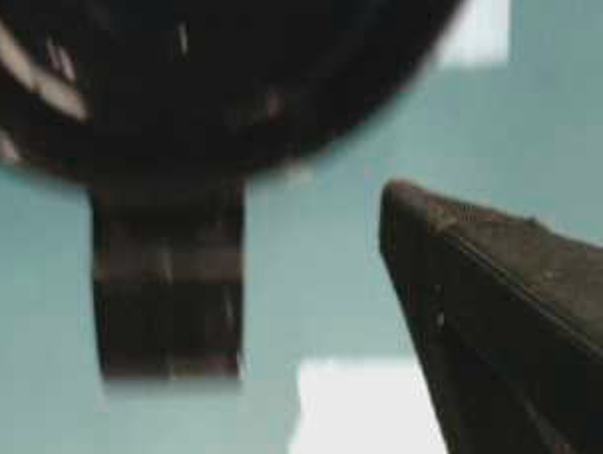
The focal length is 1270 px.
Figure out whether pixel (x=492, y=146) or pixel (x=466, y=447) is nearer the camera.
Pixel (x=466, y=447).
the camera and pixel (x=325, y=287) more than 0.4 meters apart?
no
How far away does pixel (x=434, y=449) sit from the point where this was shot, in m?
Roughly 0.208 meters.
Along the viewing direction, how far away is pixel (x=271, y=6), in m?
0.185 meters or so.
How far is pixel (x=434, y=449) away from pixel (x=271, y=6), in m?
They're about 0.076 meters apart.
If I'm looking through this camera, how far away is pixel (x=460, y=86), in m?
0.199 meters, roughly.
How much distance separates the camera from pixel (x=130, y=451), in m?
0.206 meters from the camera.
